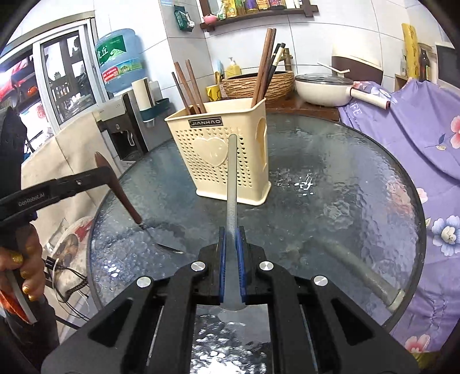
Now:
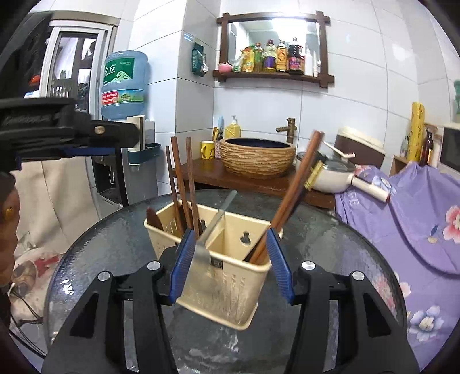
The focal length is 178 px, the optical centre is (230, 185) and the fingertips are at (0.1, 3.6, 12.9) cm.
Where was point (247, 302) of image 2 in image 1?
[252, 164]
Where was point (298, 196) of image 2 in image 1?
[267, 75]
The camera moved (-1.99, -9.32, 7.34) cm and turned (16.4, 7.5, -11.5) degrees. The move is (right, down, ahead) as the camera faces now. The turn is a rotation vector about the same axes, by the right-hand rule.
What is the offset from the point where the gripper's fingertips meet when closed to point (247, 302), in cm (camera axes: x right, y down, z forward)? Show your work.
Same point in image 1: (252, 164)
Lens distortion: too large to triangulate
Depth ≈ 16.1 cm
Right of the camera ≈ 1.9 cm
Down from the camera ≈ 12.6 cm
Offset = (right, down, depth) − fingertips = (1.9, 12.6, 16.1) − (0.1, 3.6, 12.9) = (1.8, 9.0, 3.2) cm
Between the fingers? no
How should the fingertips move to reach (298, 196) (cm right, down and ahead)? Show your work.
Same point in image 1: (267, 75)
Lens distortion: too large to triangulate
Depth ≈ 16.7 cm
Right of the camera ≈ 6.8 cm
Down from the camera ≈ 1.1 cm
Offset = (right, down, depth) − fingertips = (6.8, 1.1, 16.7) − (0.1, 3.6, 12.9) = (6.7, -2.5, 3.8) cm
Between the fingers? no
